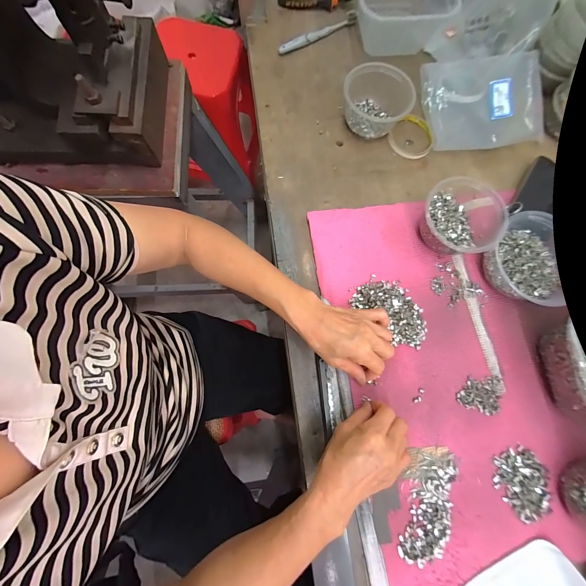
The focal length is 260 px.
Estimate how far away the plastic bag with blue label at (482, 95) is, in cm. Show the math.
Edge pixels: (421, 102), (543, 102)
Physical size parallel to the image plane ~ 22.2 cm
Apparent size = 543 - 421 = 122 px
Depth = focal length * physical size / apparent size = 260 * 22.2 / 122 = 47.3 cm
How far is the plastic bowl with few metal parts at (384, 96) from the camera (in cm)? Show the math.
Edge pixels: (378, 61), (378, 138)
Physical size parallel to the image plane ~ 13.1 cm
Apparent size = 138 - 61 = 77 px
Depth = focal length * physical size / apparent size = 260 * 13.1 / 77 = 44.2 cm
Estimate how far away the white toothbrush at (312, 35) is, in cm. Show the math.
Edge pixels: (278, 53), (356, 15)
Physical size parallel to the image plane ~ 16.9 cm
Apparent size = sqrt((356 - 278)**2 + (53 - 15)**2) = 87 px
Depth = focal length * physical size / apparent size = 260 * 16.9 / 87 = 50.5 cm
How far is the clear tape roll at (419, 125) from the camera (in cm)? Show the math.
Edge pixels: (426, 123), (396, 154)
Physical size parallel to the image plane ~ 7.8 cm
Apparent size = sqrt((426 - 396)**2 + (154 - 123)**2) = 43 px
Depth = focal length * physical size / apparent size = 260 * 7.8 / 43 = 47.2 cm
